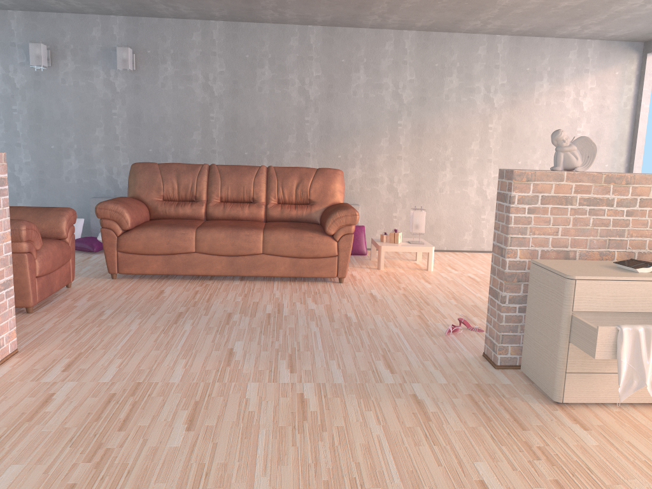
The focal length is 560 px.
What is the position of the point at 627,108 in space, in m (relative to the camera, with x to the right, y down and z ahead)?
(3.49, -1.58, 6.54)

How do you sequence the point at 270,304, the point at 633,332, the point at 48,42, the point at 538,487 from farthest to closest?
the point at 48,42 → the point at 270,304 → the point at 633,332 → the point at 538,487

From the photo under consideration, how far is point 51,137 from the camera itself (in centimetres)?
616

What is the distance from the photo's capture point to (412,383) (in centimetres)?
279

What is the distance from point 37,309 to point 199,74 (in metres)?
3.33

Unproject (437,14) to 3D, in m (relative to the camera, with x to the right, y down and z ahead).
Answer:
(1.09, -2.24, 5.51)

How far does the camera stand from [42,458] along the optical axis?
2.02m

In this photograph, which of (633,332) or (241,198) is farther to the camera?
(241,198)

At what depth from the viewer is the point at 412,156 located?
21.2ft

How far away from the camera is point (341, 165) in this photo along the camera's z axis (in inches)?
253

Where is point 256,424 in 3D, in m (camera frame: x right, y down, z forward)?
(-0.28, 0.74, 2.32)

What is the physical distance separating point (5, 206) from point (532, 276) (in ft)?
8.84

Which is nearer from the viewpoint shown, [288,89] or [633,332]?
[633,332]

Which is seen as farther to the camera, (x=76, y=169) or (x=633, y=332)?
(x=76, y=169)

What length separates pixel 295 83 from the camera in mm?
6245

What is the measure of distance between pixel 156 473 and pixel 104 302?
2.35m

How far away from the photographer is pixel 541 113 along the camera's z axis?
21.3 feet

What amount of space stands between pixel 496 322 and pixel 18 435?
2.29 m

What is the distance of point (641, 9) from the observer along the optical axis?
5.07 metres

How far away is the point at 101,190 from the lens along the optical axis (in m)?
6.29

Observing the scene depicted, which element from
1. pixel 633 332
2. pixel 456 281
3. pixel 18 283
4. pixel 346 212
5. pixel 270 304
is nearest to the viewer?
pixel 633 332

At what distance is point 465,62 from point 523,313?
416 centimetres

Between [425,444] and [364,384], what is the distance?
59 centimetres
